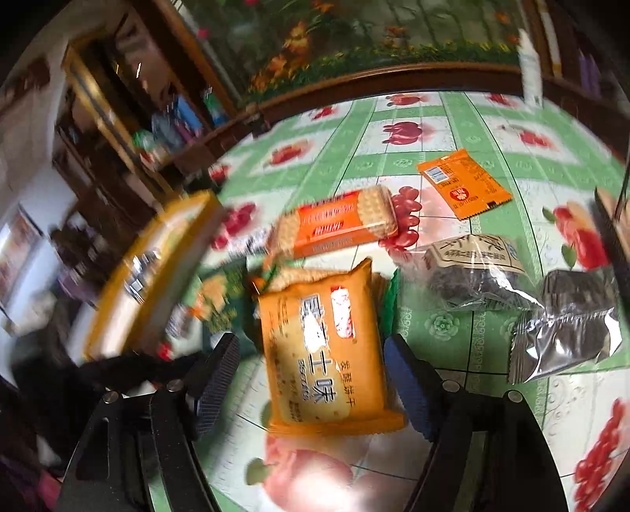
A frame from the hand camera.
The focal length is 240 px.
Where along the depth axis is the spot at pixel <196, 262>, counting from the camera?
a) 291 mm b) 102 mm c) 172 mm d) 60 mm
a
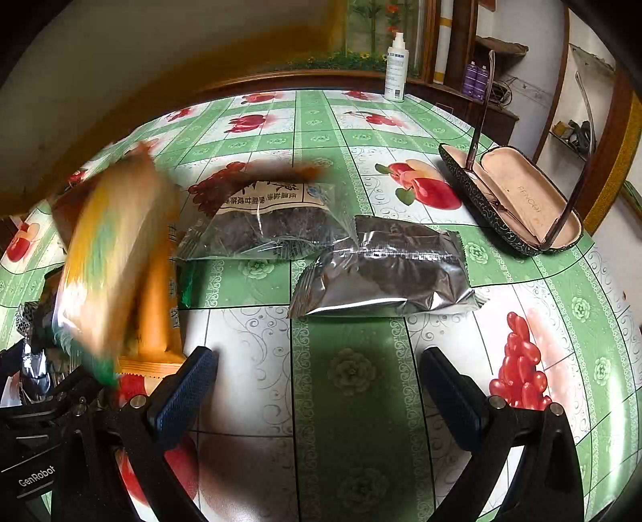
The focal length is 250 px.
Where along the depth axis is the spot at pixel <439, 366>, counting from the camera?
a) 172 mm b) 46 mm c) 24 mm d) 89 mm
d
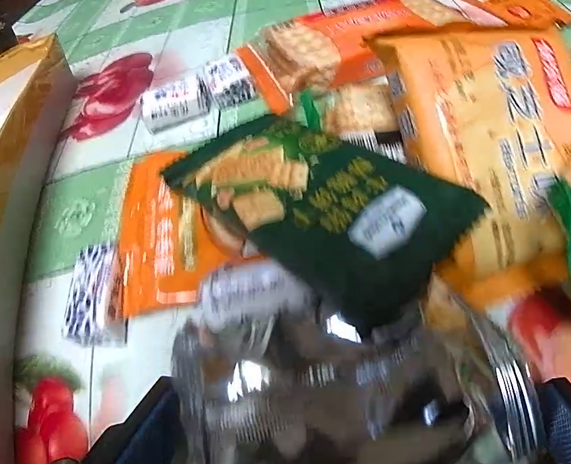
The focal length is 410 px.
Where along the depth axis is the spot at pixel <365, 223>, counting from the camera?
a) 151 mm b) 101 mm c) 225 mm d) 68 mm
b
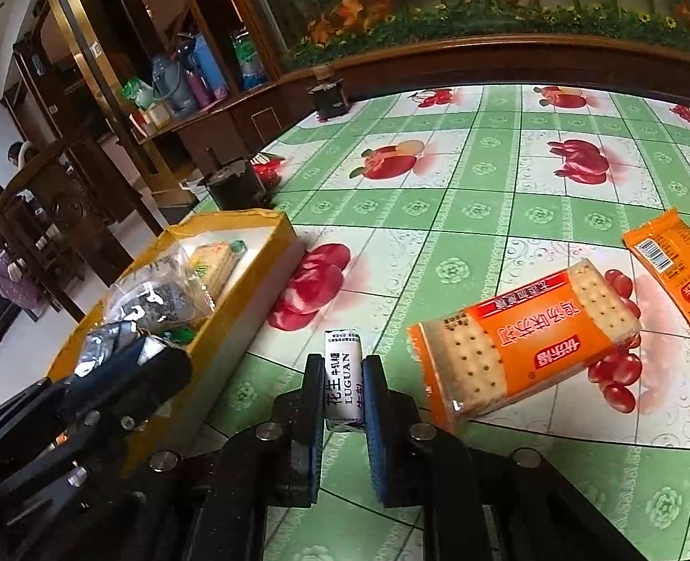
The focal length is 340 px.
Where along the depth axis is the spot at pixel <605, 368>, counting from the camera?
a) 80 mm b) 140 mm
b
